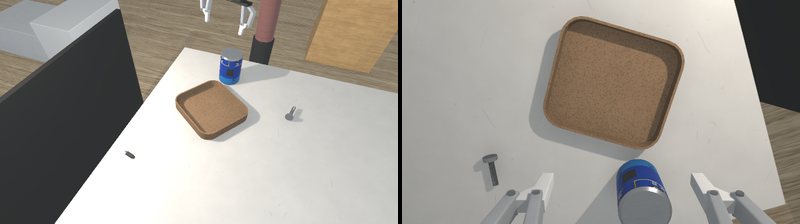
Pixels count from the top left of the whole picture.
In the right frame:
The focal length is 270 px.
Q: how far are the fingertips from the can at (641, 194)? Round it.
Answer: 19 cm
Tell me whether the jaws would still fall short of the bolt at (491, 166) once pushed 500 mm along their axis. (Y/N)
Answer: N
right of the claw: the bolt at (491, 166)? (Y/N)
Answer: N
